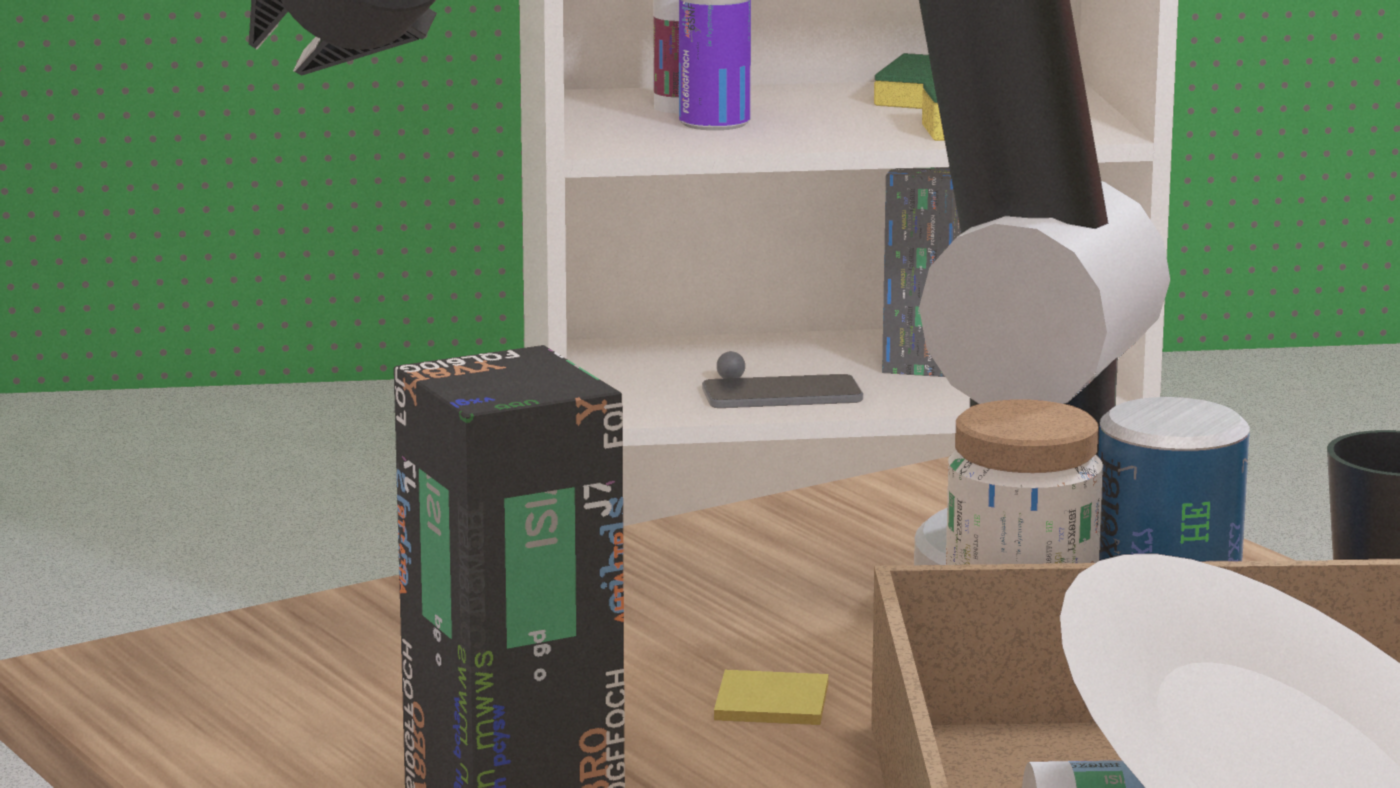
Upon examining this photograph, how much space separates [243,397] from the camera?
157.72 inches

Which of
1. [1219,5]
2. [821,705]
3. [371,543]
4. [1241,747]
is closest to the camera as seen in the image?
[1241,747]

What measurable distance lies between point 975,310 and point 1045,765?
30.6 cm

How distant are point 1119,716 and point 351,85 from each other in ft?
9.35

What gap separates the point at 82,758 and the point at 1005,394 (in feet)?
1.46

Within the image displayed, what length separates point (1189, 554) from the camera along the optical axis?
57.86 inches

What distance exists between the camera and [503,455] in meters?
1.28

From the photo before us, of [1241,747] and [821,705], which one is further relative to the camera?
[821,705]

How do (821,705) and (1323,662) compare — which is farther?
(821,705)

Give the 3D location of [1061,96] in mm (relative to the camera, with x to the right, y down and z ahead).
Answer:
(164, -135, 1513)

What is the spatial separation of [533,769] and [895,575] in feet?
0.65

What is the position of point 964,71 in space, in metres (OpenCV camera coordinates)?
(0.120, -0.146, 1.511)

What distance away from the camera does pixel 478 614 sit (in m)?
1.29

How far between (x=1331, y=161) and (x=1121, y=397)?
1136 mm

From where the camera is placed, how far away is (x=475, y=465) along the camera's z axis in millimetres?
1276

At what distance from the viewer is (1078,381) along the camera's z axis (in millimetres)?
1512

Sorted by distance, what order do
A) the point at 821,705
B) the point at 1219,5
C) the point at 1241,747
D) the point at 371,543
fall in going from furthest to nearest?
the point at 1219,5 → the point at 371,543 → the point at 821,705 → the point at 1241,747

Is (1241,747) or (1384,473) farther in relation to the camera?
(1384,473)

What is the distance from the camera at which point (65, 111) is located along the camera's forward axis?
12.885ft

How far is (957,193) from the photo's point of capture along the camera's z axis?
1.54 metres

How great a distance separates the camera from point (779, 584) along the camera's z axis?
162.8 cm

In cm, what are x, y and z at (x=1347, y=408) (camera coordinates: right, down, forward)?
(77.0, 1.7, 397.2)

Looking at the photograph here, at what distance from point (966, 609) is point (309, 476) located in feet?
7.72
